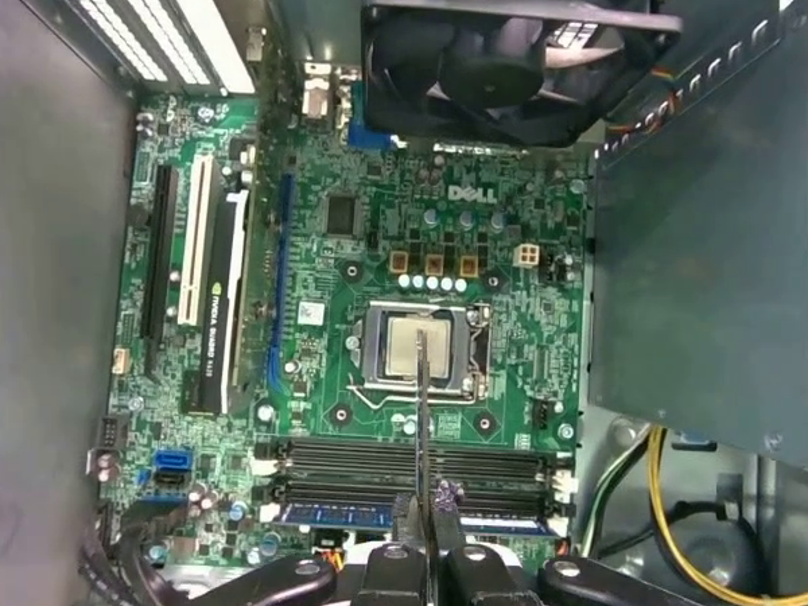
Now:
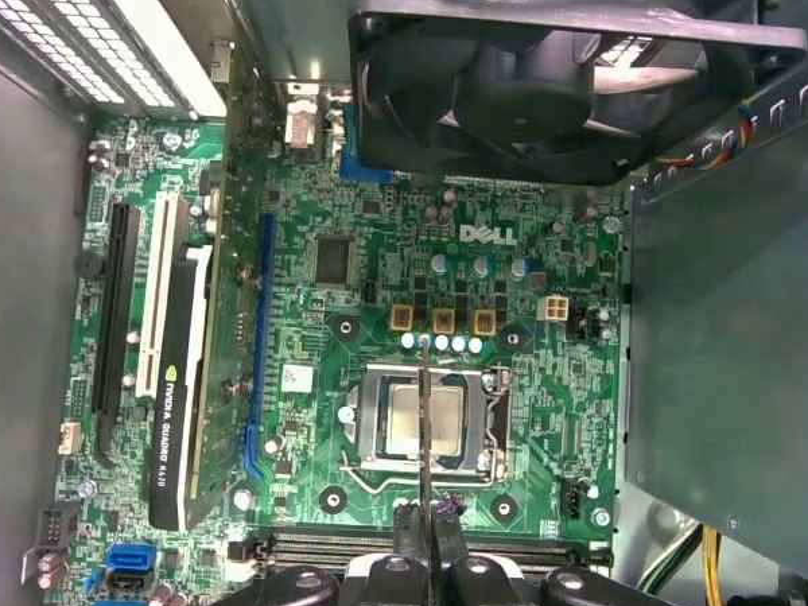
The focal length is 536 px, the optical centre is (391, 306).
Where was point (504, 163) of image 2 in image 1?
[481, 128]
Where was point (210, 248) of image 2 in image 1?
[247, 192]
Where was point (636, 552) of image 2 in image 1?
[596, 463]
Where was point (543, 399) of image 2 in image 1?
[518, 332]
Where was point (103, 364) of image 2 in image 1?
[150, 297]
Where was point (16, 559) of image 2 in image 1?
[80, 456]
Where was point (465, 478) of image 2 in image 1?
[451, 397]
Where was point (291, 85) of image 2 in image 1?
[308, 65]
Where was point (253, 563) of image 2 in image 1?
[275, 462]
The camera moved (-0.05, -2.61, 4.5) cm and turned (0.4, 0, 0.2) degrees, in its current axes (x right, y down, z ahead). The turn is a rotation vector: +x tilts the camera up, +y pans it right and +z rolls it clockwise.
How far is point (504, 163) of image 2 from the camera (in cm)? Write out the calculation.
Match in image 1: (481, 128)
Lens distortion: small
Corrected for the turn = (481, 128) rotated by (-0.4, 0, -0.2) degrees = (480, 132)
Disparity in y = 132 - 163 = -31 px
Pixels from centre = 132 - 306 = -174 px
Depth = (focal length · move down - pixels from centre · move ahead) / disparity = (536 · (-2.61) - (-174) · 4.5) / (-31) = (-1398.96 - (-783)) / (-31) = -615.96 / (-31) = 19.9 cm
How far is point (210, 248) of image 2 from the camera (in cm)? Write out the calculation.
Match in image 1: (247, 192)
Lens distortion: small
Corrected for the turn = (247, 192) rotated by (-0.4, 0, -0.2) degrees = (247, 196)
Disparity in y = 196 - 248 = -52 px
Pixels from centre = 196 - 306 = -110 px
Depth = (focal length · move down - pixels from centre · move ahead) / disparity = (536 · (-2.61) - (-110) · 4.5) / (-52) = (-1398.96 - (-495)) / (-52) = -903.96 / (-52) = 17.4 cm
